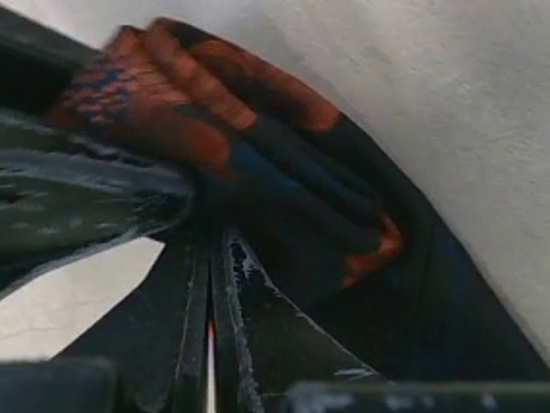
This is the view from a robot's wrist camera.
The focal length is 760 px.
- closer: the spot at (502, 286) or the spot at (109, 234): the spot at (109, 234)
- the spot at (450, 55)/the spot at (153, 186) farther from lens: the spot at (450, 55)
- the spot at (12, 244) range from camera: 4.6 inches
